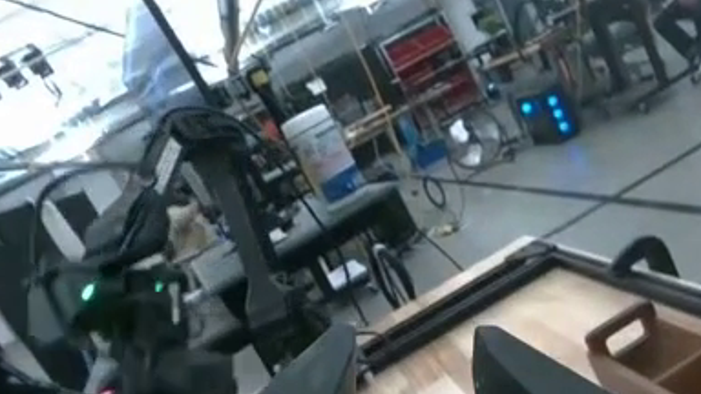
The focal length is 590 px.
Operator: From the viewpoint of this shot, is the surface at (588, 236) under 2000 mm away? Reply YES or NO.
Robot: NO
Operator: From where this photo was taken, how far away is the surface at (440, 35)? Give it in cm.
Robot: 470.1 cm
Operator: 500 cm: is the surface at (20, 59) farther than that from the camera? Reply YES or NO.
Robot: NO
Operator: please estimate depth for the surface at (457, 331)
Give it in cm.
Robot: 80.0 cm
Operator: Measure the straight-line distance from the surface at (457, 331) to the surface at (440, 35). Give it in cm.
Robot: 419.1 cm
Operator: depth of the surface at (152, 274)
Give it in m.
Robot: 0.576 m
